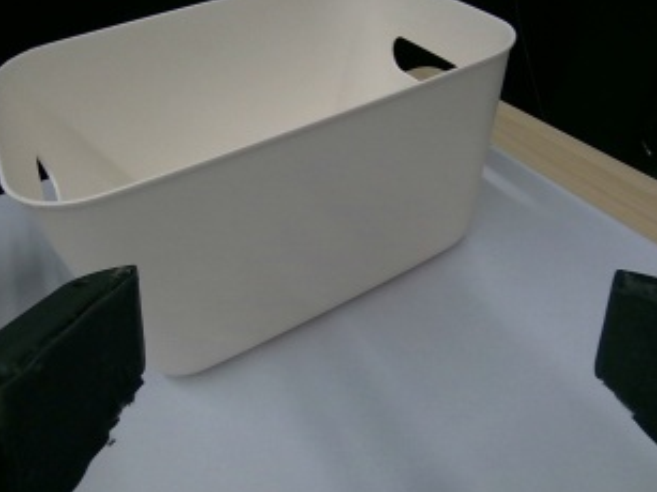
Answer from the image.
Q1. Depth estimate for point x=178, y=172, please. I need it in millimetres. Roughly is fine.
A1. 179 millimeters

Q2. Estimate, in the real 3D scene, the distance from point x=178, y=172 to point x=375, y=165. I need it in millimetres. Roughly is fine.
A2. 98 millimeters

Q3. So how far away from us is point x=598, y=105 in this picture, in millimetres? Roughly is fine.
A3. 1190 millimeters

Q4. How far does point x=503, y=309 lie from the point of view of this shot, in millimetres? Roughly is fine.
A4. 297 millimeters

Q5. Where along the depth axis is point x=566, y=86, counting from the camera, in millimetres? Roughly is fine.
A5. 1194 millimeters

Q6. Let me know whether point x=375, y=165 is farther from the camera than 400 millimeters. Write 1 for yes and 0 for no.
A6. 0

